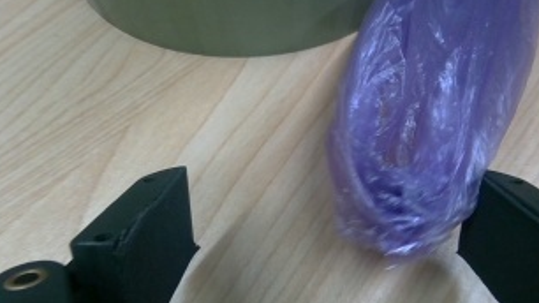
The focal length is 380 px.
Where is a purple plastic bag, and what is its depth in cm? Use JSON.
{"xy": [441, 59], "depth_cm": 9.2}
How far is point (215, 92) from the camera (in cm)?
14.0
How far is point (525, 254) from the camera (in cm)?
7.2
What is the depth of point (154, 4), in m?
0.132
